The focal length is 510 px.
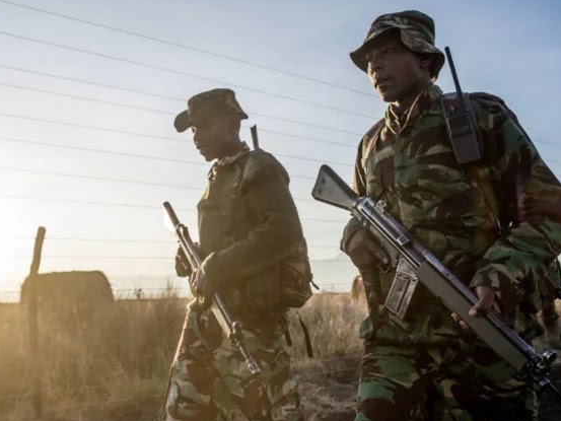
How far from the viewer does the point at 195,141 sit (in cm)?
299

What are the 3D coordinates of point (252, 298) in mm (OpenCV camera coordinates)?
(-149, 457, 2618)

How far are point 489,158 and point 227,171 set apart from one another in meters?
1.41

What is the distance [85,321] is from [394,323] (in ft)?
22.9

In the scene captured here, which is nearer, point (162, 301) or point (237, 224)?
point (237, 224)

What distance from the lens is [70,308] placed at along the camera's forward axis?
31.2ft

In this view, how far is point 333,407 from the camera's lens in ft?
18.6

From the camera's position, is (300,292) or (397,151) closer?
(397,151)

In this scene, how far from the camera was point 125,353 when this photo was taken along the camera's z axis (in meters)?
7.23

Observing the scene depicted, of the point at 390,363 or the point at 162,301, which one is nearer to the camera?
the point at 390,363

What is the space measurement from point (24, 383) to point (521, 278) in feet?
19.8

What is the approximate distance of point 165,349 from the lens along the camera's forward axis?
23.8ft

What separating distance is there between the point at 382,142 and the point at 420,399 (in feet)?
3.41

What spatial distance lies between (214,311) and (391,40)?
4.95ft

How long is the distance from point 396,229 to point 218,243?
111 centimetres

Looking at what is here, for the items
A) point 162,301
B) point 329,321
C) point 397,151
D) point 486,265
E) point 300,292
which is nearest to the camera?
point 486,265

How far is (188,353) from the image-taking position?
2.59 metres

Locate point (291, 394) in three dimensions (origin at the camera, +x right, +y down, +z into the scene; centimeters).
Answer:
(5, 90, 248)

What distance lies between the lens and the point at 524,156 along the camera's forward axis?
1.90 metres

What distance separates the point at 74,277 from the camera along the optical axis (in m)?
11.5

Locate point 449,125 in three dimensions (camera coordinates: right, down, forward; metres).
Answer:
(0.62, -0.31, 1.96)

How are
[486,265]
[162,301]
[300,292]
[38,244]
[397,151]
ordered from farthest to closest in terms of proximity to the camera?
[162,301] → [38,244] → [300,292] → [397,151] → [486,265]

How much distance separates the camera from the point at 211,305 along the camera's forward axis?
2.62 m
